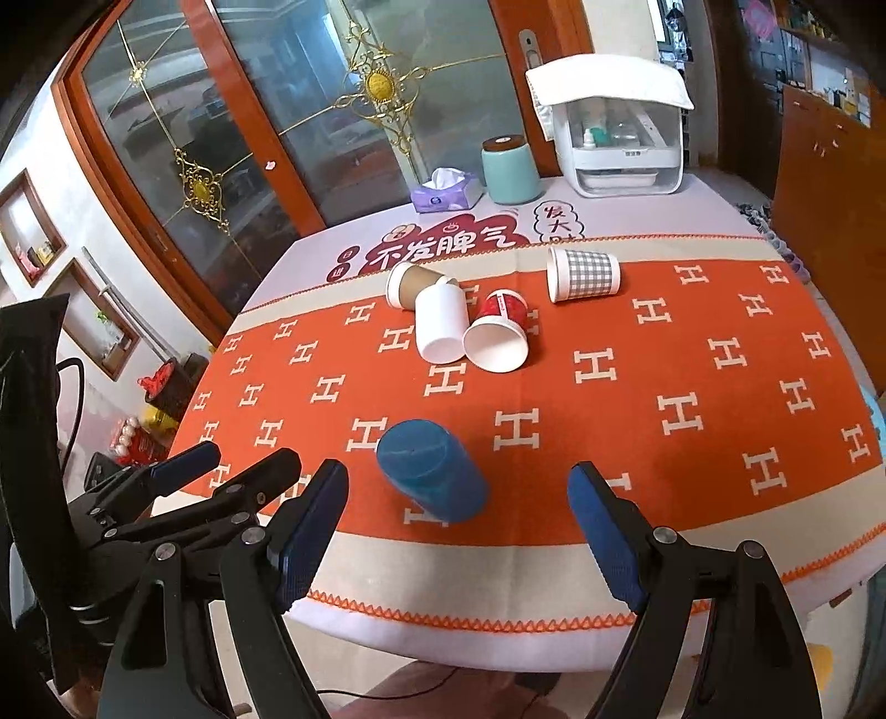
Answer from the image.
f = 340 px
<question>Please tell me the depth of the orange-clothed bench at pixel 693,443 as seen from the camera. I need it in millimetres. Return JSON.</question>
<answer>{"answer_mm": 274}</answer>
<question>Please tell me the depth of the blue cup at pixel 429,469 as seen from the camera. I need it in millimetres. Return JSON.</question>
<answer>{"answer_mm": 231}</answer>
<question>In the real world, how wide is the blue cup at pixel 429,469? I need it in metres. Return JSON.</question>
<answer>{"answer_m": 0.059}</answer>
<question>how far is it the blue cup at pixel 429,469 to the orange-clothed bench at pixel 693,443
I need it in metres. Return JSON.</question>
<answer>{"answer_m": 0.256}</answer>
